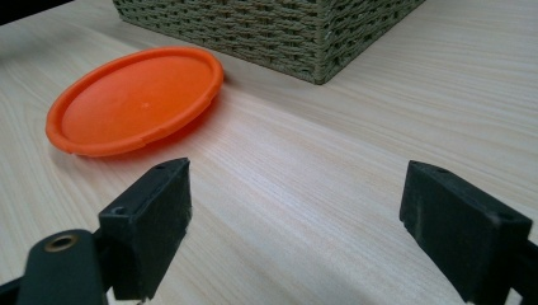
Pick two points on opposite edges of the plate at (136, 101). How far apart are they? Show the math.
Actual span ≈ 14.8 cm
Edges: (48, 139), (220, 63)
Span in the image = √((220 − 48)² + (139 − 63)²) = 188 px
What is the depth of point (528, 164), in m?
0.161
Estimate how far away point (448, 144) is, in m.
0.179
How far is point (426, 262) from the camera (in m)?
0.132
